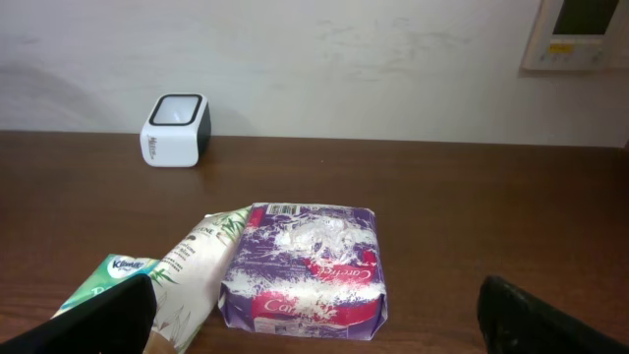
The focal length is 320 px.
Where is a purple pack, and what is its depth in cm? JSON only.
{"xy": [305, 290], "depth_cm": 23.9}
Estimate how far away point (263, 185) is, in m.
0.48
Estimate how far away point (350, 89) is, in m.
0.58
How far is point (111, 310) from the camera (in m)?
0.08
